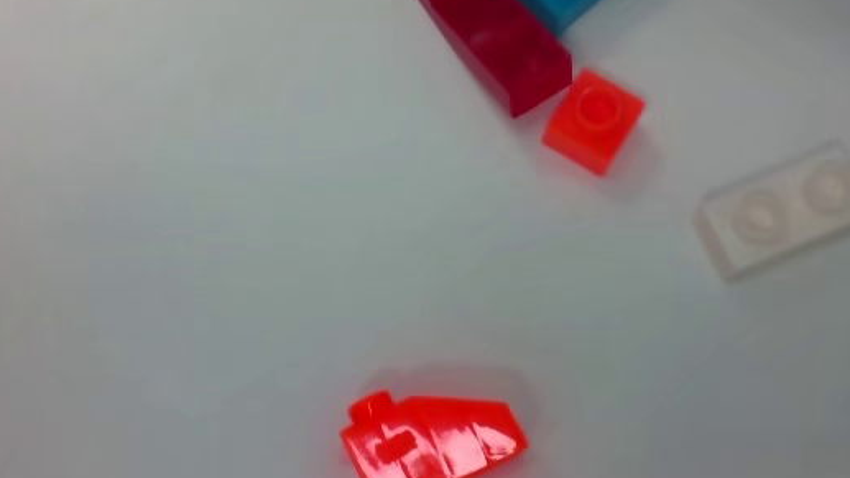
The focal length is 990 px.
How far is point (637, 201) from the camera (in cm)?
21.3
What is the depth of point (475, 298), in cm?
20.9
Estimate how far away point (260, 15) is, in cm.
22.4
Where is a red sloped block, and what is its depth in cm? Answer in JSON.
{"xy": [429, 452], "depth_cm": 19.4}
